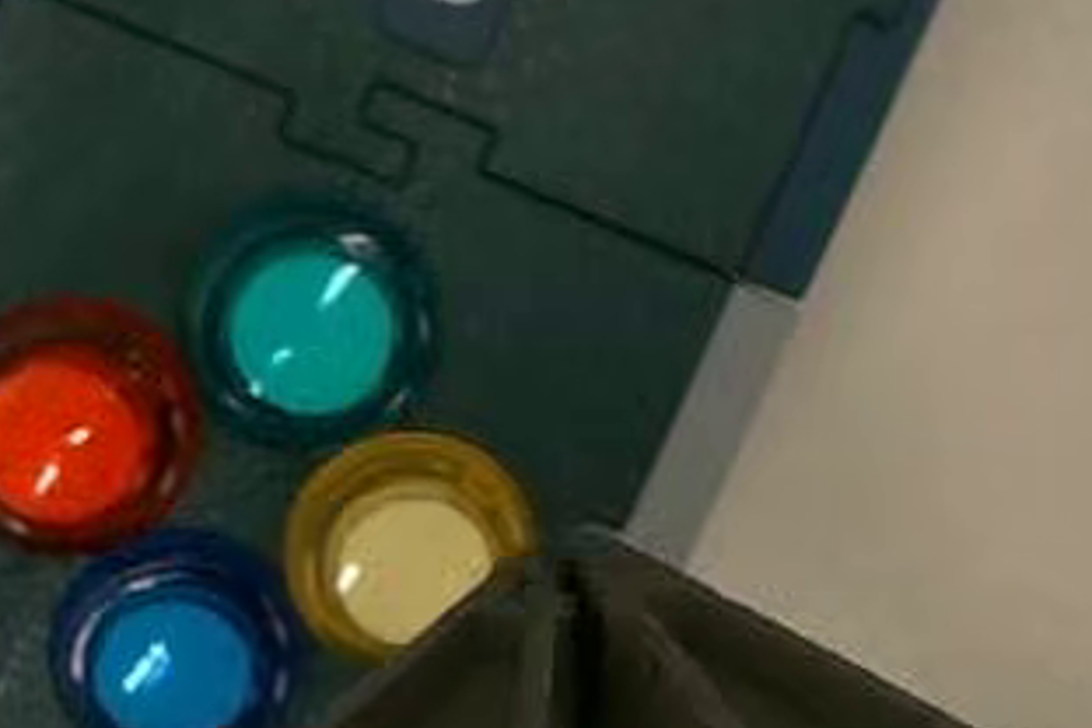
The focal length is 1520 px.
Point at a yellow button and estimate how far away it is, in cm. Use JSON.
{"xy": [404, 547], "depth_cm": 19.4}
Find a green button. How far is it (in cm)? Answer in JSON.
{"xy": [309, 330], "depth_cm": 18.4}
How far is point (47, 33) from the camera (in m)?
0.183
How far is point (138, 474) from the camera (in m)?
0.187
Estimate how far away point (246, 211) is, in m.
0.189
